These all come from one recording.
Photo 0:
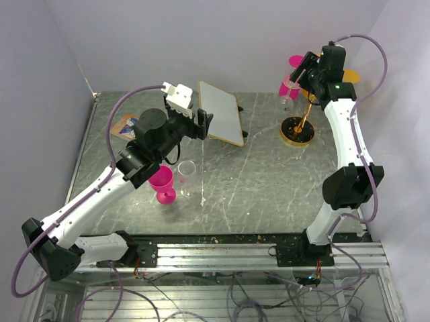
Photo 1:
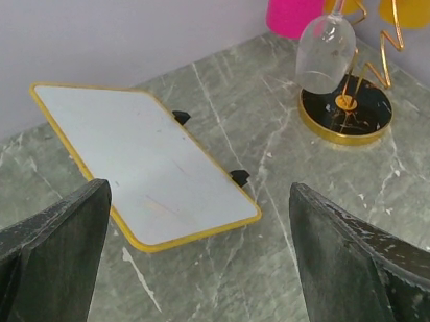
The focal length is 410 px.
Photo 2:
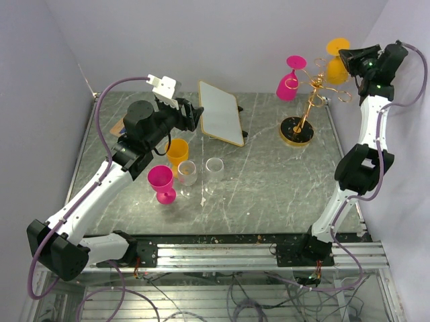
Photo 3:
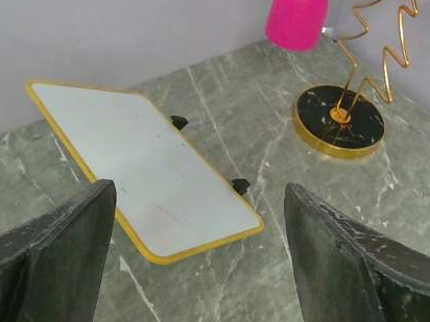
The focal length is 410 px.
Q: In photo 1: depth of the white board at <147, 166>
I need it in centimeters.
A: 50.7 centimeters.
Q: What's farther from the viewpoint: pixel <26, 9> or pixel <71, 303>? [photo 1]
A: Pixel <26, 9>.
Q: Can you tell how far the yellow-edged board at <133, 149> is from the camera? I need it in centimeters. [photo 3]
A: 50.6 centimeters.
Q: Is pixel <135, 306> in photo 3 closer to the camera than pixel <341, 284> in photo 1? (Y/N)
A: N.
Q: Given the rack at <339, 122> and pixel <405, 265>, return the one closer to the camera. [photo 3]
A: Pixel <405, 265>.
